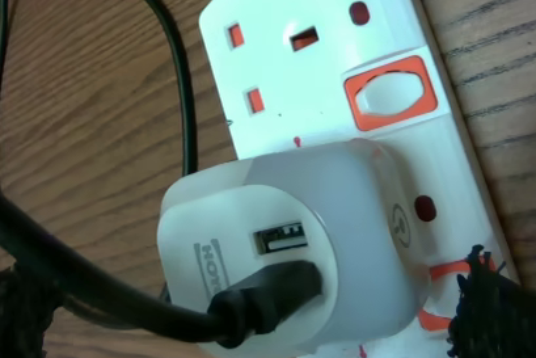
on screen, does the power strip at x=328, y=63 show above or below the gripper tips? Above
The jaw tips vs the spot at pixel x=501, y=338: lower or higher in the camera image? Higher
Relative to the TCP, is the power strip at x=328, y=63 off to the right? Yes
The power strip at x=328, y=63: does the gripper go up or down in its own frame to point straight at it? Up
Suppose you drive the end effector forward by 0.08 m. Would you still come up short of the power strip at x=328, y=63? No
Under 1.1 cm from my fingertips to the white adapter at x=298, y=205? No
